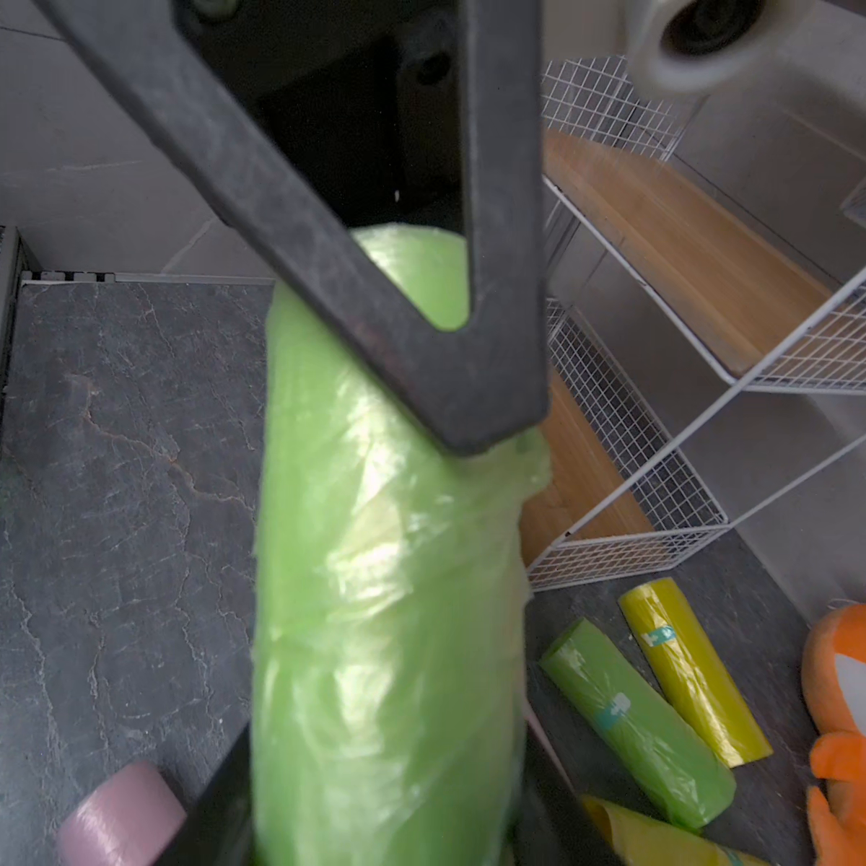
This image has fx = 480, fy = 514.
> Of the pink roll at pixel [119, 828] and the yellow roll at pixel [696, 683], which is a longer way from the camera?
yellow roll
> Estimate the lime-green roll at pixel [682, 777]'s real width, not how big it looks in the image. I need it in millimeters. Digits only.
49
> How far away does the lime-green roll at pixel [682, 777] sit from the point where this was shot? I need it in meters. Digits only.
0.327
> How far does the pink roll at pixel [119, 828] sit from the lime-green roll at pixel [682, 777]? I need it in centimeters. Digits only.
34.1
